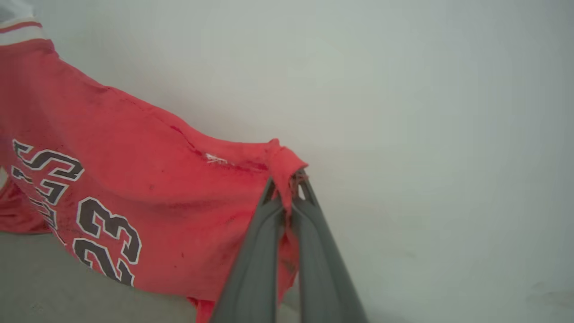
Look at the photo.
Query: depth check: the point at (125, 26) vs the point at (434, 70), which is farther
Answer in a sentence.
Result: The point at (125, 26), it's more distant.
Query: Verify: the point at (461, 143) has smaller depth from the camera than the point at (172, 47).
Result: yes
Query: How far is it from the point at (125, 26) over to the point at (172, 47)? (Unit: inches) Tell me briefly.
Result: Close to 3.1 inches.
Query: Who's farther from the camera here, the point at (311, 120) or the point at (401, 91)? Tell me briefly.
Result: Looks like the point at (311, 120).
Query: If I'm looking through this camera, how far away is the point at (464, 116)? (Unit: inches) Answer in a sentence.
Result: The point at (464, 116) sits about 8.5 inches away.
